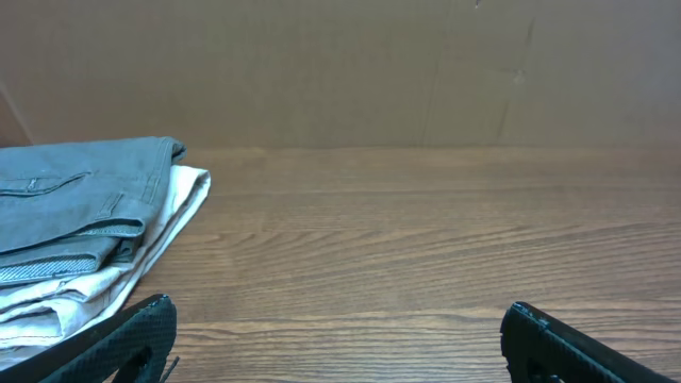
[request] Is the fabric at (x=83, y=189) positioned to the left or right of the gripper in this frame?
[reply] left
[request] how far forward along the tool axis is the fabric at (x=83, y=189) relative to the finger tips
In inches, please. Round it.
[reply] around 9 inches
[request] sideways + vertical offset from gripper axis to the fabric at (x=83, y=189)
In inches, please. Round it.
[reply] left 10 inches and down 3 inches
